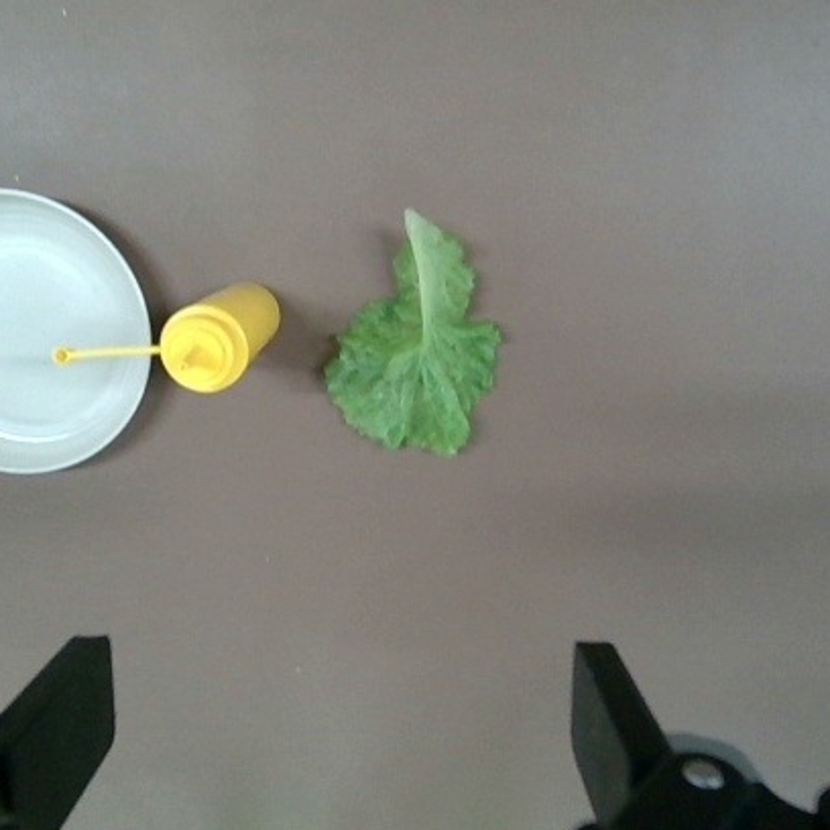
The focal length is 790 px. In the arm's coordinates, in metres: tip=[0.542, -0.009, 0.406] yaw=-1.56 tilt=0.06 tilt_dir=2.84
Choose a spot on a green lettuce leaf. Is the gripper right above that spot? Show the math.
Green lettuce leaf: at (411, 369)
Where the gripper would land: (391, 361)
Offset right in the image ≈ 0.014 m
Offset up in the image ≈ -0.006 m
Image right, in the arm's axes = (cos(yaw), sin(yaw)) = (cos(-1.56), sin(-1.56)) = (0.011, -1.000)
Image up, in the arm's axes = (-sin(yaw), cos(yaw)) = (1.000, 0.011)
Move = offset right × image right + offset up × image up = 0.014 × (0.011, -1.000) + (-0.006) × (1.000, 0.011) = (-0.006, -0.014) m
Goal = tip + move = (0.542, -0.009) + (-0.006, -0.014) = (0.536, -0.023) m
Length of the move = √((-0.006)² + (-0.014)²) = 0.015 m
Lined up (within 0.02 m)? 0.015 < 0.02, so yes
